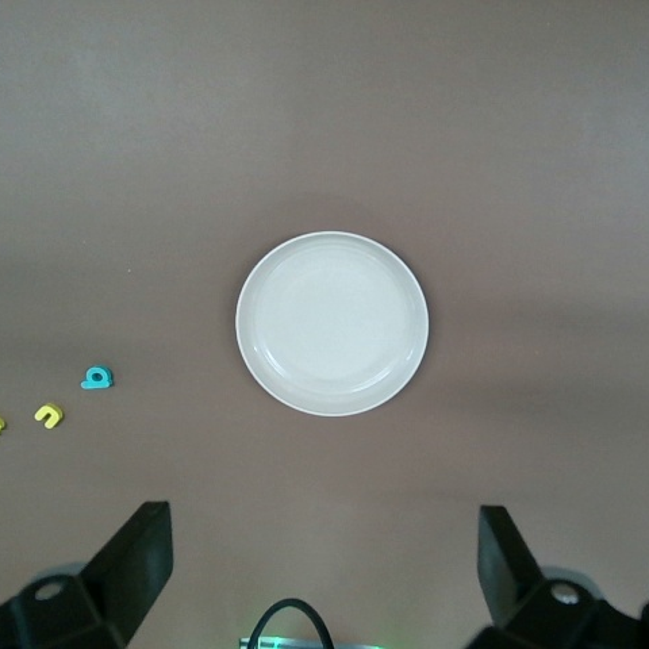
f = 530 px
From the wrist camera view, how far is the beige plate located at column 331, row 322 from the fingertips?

Approximately 15.8 inches

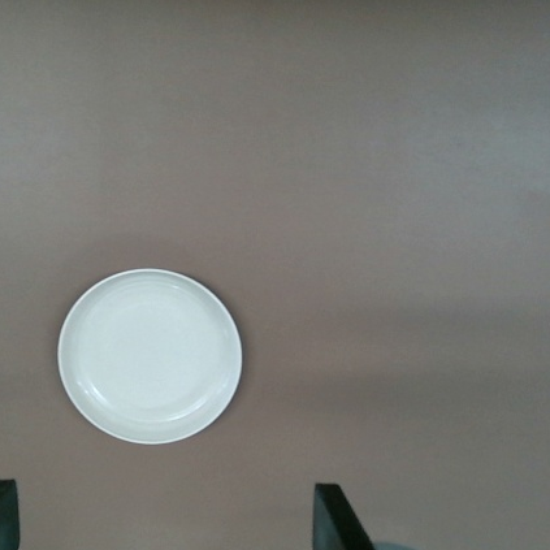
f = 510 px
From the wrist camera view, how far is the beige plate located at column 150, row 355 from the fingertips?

Approximately 16.0 inches

